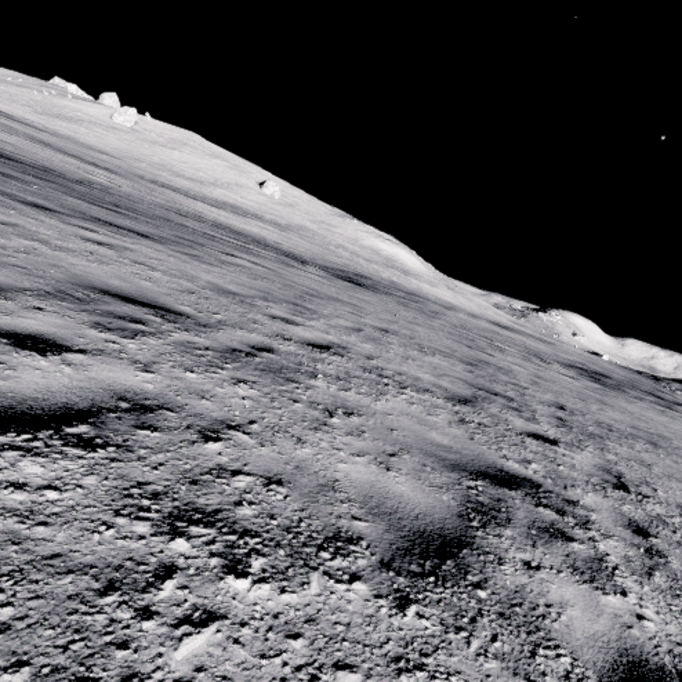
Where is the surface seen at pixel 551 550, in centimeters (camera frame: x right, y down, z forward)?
(145, 145, 295)

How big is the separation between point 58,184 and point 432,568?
1524 centimetres

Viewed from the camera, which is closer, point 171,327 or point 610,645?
point 610,645

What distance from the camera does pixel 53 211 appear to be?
841 centimetres

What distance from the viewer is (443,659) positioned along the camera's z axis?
1721mm

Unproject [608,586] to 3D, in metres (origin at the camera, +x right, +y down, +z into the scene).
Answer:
(1.74, 1.60, 2.77)

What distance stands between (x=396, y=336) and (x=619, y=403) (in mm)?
9850

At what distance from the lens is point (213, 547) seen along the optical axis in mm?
1855

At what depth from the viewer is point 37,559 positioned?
151 centimetres

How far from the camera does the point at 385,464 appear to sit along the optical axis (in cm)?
328

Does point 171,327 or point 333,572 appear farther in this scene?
point 171,327

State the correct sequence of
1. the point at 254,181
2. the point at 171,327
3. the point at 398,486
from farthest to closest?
the point at 254,181
the point at 171,327
the point at 398,486

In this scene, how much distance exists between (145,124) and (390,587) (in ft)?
289

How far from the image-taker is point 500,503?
338cm

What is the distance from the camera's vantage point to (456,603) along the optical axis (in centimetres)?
207

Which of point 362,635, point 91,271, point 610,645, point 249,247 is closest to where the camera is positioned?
point 362,635

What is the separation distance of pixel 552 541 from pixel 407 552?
1421 millimetres

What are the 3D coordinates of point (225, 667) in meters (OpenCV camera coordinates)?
(-0.37, 1.05, 1.38)

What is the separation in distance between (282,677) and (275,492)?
3.45 feet

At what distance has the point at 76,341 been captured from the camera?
3.34 metres

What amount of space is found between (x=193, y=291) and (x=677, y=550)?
632 centimetres

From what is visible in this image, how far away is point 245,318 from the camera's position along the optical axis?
6.09 m

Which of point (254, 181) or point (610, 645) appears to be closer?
point (610, 645)
